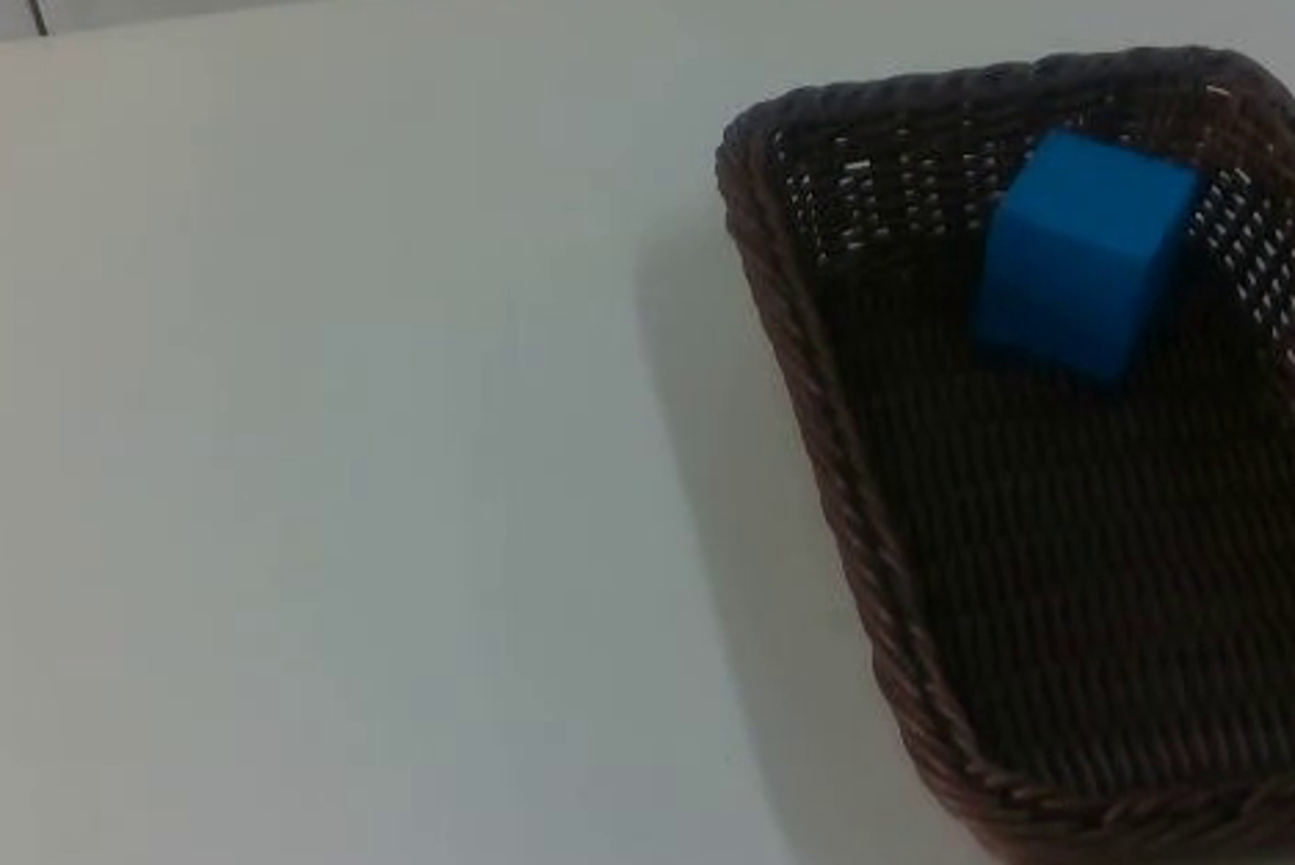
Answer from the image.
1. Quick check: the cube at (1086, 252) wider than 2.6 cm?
Yes
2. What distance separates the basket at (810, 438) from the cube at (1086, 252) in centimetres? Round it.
~12 cm
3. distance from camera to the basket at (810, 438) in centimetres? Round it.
~47 cm
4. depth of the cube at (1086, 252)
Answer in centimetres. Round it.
~51 cm
